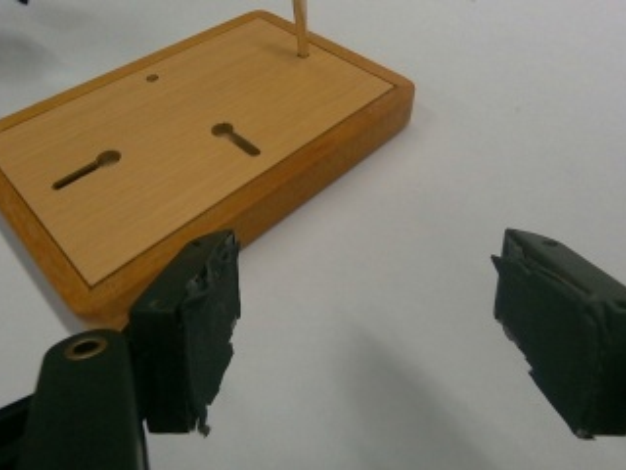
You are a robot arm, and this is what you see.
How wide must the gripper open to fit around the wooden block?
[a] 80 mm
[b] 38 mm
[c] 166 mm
c

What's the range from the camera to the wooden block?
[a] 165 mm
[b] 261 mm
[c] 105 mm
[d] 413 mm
a

